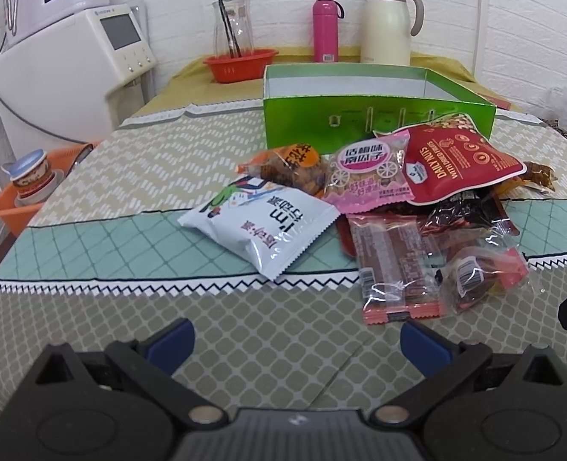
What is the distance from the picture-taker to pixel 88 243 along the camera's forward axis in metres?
0.25

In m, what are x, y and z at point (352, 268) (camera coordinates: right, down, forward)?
(0.047, 0.026, 0.211)

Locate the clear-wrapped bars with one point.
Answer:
(393, 269)

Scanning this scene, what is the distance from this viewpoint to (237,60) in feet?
2.05

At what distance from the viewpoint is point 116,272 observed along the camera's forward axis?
0.22m

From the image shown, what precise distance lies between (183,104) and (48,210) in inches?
13.70

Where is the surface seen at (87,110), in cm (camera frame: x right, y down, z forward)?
(-48.2, -29.6, 63.1)

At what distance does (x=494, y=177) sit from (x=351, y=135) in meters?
0.16

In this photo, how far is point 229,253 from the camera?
0.763ft

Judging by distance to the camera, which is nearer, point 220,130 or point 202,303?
point 202,303

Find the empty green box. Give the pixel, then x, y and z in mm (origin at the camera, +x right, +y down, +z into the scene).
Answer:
(380, 111), at (101, -128, 309)

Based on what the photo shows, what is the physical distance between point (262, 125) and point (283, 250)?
275 millimetres

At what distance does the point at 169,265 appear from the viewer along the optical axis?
0.742ft

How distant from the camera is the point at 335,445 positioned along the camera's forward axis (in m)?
0.05

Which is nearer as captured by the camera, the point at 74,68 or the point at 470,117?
the point at 470,117

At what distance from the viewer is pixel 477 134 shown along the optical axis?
0.26 meters

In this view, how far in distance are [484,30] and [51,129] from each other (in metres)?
1.26

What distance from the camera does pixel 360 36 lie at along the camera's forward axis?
0.74 metres

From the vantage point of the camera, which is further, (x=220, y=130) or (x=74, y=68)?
(x=74, y=68)
